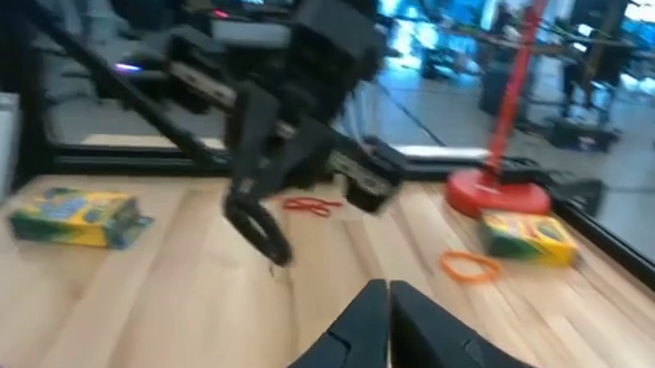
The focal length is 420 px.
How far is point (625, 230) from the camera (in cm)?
256.3
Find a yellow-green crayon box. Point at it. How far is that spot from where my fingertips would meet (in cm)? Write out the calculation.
Where the fingertips would meet: at (394, 295), depth ~ 10.9 cm
Yellow-green crayon box: at (526, 238), depth ~ 47.5 cm
Ahead = object depth - fingertip depth = 47.5 - 10.9 = 36.6 cm
Right of the fingertips ~ 18.6 cm
Down from the fingertips ~ -0.1 cm
Straight-line distance = sqrt(ahead**2 + right**2 + down**2) = sqrt(36.6**2 + 18.6**2 + (-0.1)**2) = 41.1 cm
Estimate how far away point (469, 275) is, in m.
0.449
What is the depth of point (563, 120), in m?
3.968
